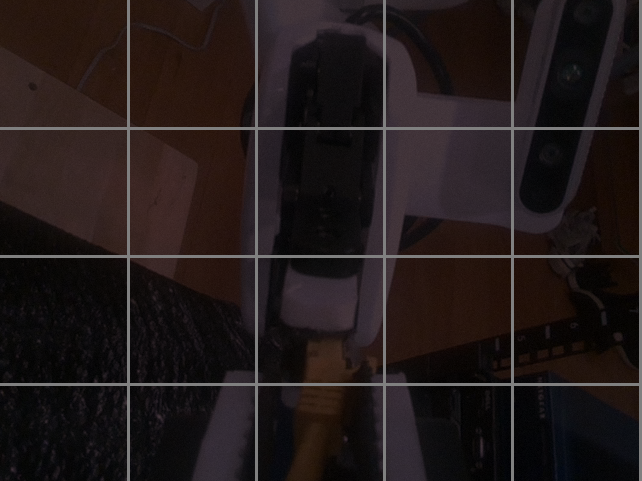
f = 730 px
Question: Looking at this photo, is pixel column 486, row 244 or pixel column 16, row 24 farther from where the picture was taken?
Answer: Pixel column 486, row 244 is further away.

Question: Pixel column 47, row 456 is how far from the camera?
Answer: Depth: 491 mm.

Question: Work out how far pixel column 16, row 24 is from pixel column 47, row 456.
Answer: They're about 1395 mm apart.

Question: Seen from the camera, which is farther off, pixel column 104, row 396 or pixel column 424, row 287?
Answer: That's pixel column 424, row 287.

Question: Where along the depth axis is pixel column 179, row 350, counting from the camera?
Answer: Close to 582 mm.

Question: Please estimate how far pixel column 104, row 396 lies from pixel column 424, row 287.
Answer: Looks like 1771 mm.

